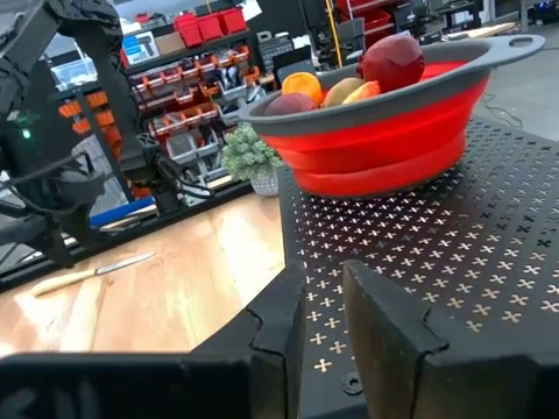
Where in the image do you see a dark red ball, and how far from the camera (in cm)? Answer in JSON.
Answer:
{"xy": [391, 57], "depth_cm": 29.0}

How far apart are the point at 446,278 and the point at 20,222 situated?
0.513m

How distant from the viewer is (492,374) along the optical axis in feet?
0.132

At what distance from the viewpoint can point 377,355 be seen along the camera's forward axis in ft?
0.251

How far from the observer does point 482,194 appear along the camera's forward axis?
242 millimetres

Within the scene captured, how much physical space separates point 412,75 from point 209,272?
37.8cm

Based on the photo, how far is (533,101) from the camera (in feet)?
10.851

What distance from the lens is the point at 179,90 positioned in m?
2.275

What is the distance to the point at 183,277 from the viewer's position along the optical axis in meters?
0.553

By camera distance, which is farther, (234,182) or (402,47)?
(234,182)

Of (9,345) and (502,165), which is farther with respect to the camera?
(9,345)

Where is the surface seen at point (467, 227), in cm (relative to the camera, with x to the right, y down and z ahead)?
(10.9, 1.0, 21.5)

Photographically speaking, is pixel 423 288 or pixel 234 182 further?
pixel 234 182

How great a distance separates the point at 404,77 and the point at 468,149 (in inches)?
3.32

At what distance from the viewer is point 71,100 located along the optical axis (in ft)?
8.086

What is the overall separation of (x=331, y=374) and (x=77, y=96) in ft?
9.037

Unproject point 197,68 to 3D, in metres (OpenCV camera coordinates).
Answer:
(-0.482, -0.830, 2.213)

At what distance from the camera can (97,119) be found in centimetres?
252.1
